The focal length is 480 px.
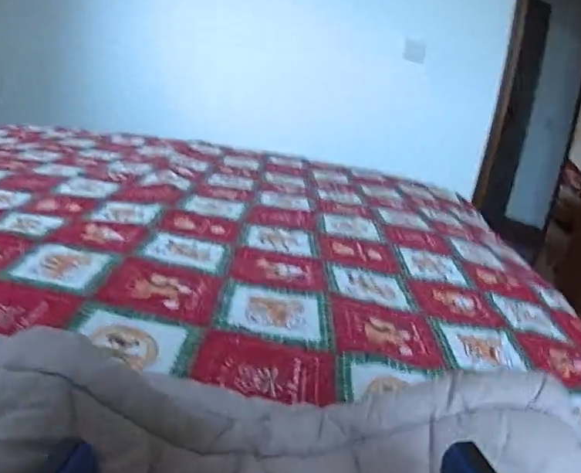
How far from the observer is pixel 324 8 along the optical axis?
1882 mm

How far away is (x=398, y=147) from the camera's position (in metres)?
2.07

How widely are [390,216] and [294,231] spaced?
0.693 feet

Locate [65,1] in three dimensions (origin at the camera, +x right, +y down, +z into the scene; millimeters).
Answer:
(-992, -1122, 1810)

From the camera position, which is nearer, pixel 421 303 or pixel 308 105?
pixel 421 303

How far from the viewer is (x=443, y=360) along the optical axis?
0.36m

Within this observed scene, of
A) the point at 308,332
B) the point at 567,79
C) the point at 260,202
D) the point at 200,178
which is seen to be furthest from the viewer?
the point at 567,79

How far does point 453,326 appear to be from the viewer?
427 millimetres

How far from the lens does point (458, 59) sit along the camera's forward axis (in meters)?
1.95

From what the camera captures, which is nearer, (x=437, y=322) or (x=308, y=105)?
(x=437, y=322)

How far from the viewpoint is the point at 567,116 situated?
3.53m

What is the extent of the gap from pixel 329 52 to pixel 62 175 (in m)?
1.51

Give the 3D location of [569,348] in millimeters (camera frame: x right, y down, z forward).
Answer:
(296, 106, 427)

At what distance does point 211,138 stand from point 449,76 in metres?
1.10

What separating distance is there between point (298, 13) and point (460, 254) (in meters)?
1.61

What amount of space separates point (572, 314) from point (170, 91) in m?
1.84

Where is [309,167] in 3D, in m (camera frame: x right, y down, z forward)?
(0.044, -0.163, 1.109)

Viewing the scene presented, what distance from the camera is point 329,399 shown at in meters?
0.29

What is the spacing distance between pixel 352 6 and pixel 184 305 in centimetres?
188.4

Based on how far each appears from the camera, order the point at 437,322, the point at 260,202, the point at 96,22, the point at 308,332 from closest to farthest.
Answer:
1. the point at 308,332
2. the point at 437,322
3. the point at 260,202
4. the point at 96,22

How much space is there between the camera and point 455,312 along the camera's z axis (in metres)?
0.46

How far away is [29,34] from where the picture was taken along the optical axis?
1843mm

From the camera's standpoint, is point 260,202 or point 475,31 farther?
point 475,31
